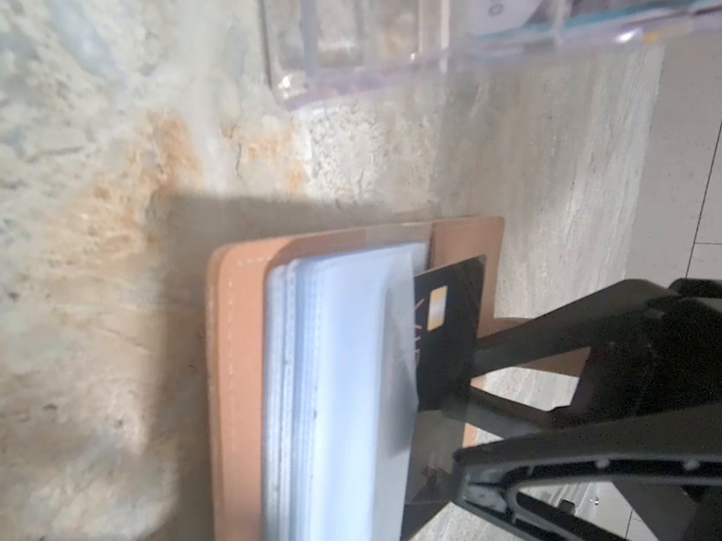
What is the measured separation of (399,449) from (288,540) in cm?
4.7

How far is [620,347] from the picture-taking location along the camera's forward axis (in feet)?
0.55

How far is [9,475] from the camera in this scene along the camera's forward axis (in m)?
0.05

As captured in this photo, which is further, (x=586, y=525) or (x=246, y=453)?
(x=586, y=525)

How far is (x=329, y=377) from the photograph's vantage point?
0.320ft

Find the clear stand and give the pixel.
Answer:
(355, 16)

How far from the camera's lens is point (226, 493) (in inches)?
3.04

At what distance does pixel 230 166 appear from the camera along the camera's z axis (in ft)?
0.27

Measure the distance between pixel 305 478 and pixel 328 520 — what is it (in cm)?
1.7

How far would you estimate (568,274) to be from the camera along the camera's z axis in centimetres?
33.1

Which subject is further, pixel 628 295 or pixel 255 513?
pixel 628 295

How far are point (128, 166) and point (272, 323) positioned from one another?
3.7 cm

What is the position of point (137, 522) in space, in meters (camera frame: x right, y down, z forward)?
(-0.041, 0.044, 0.070)

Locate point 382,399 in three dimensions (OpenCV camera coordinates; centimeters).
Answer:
(0.5, 3.2, 11.9)

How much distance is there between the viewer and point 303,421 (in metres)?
0.09

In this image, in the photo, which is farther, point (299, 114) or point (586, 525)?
point (586, 525)

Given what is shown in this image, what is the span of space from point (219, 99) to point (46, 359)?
0.169 feet

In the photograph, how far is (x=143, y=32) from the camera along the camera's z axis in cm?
6.6
